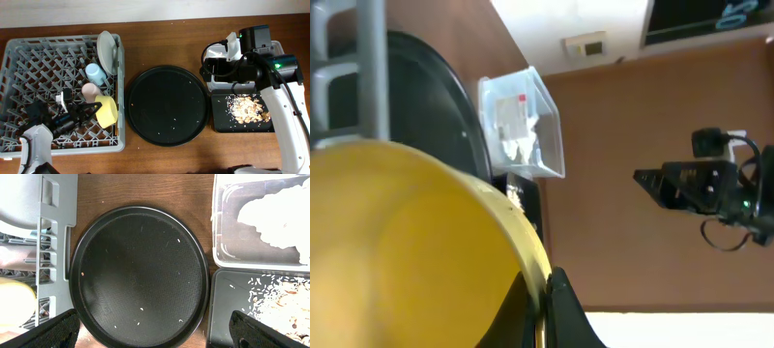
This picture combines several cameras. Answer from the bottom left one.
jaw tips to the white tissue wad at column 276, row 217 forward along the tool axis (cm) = 22
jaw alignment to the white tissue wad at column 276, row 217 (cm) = right by 22, up by 2
